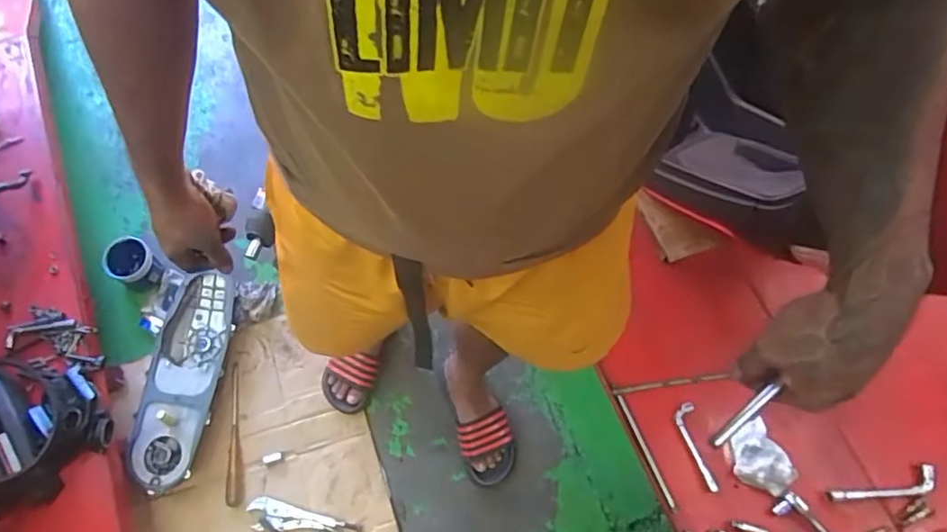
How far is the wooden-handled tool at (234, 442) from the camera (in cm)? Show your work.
Edge pixels: (235, 359), (234, 508)
True size across the line of sight ≈ 32.8 cm
Size in the image = √((235 − 234)² + (508 − 359)²) = 149 px
Focal length ≈ 600 px
Distance from the camera = focal length × true size ÷ size in the image = 600 × 32.8 ÷ 149 = 132.1 cm
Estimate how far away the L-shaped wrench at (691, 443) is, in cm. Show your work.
Edge pixels: (681, 403), (710, 492)
True size across the line of sight ≈ 17.4 cm
Size in the image = √((710 − 681)² + (492 − 403)²) = 94 px
Distance from the camera = focal length × true size ÷ size in the image = 600 × 17.4 ÷ 94 = 111.1 cm
